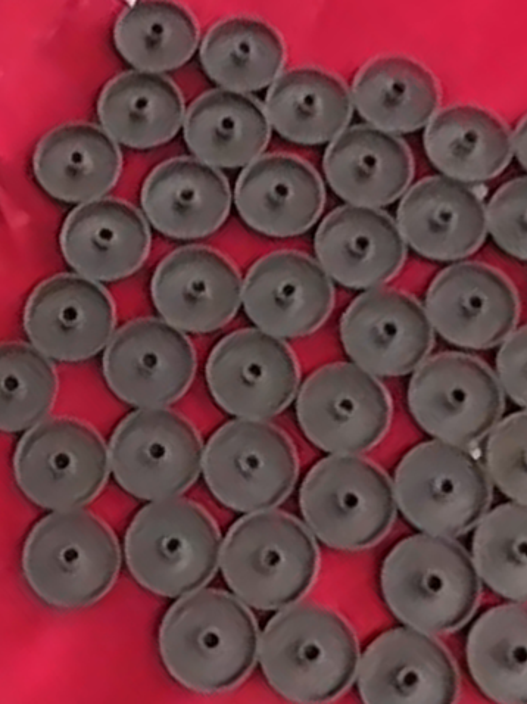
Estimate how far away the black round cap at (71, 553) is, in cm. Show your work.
Edges: (21, 559), (121, 559)
Real size ≈ 3.6 cm
Apparent size = 121 − 21 = 100 px
Focal length ≈ 1170 px
Depth = focal length × real size ÷ apparent size = 1170 × 3.6 ÷ 100 = 42.1 cm
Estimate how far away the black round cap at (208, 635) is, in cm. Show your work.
Edges: (208, 588), (208, 693)
Real size ≈ 3.6 cm
Apparent size = 693 − 588 = 105 px
Depth = focal length × real size ÷ apparent size = 1170 × 3.6 ÷ 105 = 40.1 cm
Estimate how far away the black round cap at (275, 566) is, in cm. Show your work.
Edges: (268, 509), (268, 610)
Real size ≈ 3.5 cm
Apparent size = 610 − 509 = 101 px
Depth = focal length × real size ÷ apparent size = 1170 × 3.5 ÷ 101 = 40.5 cm
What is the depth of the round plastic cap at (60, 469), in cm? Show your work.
Edges: (12, 462), (107, 463)
Real size ≈ 3.4 cm
Apparent size = √((107 − 12)² + (463 − 462)²) = 95 px
Depth = focal length × real size ÷ apparent size = 1170 × 3.4 ÷ 95 = 41.9 cm
